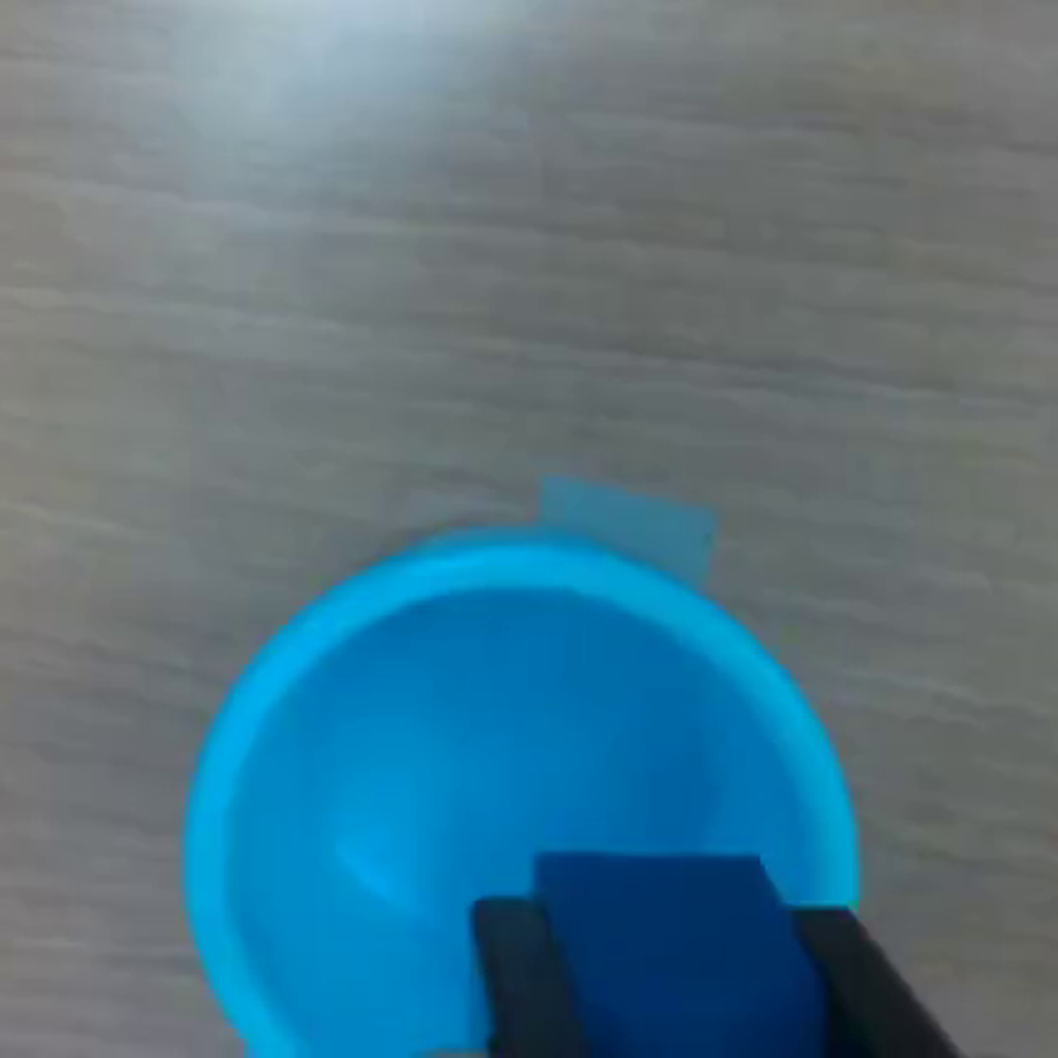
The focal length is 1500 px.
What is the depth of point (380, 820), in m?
0.297
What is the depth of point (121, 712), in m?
0.304
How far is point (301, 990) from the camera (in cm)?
24.4
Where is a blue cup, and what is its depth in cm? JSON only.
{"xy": [500, 700], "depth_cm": 29.2}
